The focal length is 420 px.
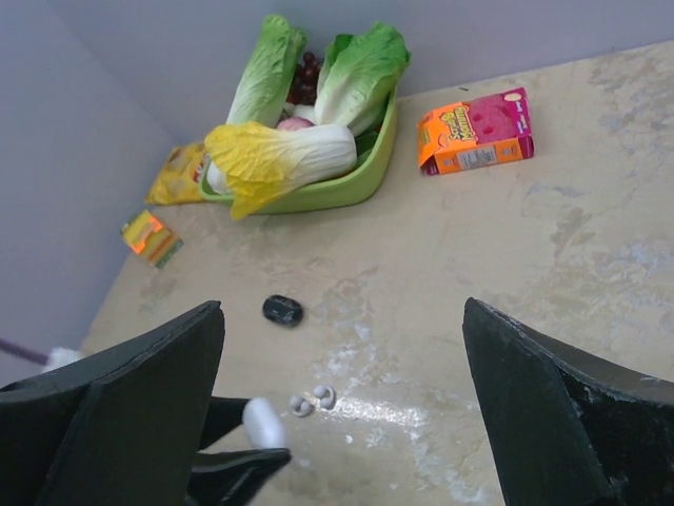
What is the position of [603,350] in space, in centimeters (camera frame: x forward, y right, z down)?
(41.3, 26.1, 9.2)

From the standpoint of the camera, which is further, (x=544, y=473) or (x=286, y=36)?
(x=286, y=36)

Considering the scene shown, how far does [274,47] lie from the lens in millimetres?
649

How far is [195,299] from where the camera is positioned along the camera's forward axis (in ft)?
2.31

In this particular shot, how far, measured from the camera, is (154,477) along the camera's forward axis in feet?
0.31

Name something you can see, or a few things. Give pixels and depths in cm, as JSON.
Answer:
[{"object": "charging case", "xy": [263, 422], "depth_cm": 37.0}]

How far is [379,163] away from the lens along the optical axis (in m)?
0.62

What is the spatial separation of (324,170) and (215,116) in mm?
454

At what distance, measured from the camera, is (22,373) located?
709mm

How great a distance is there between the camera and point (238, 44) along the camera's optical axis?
2.430 feet

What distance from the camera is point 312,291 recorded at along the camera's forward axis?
0.61 m

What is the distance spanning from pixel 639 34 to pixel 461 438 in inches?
24.00

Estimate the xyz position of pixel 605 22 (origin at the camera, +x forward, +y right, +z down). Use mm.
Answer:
(583, 370, -337)

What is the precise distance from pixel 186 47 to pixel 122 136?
0.843ft

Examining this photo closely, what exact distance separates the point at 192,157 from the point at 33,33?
0.34 m

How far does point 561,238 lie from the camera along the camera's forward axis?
19.40 inches

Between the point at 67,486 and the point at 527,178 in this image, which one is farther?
the point at 527,178

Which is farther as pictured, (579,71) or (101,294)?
(101,294)
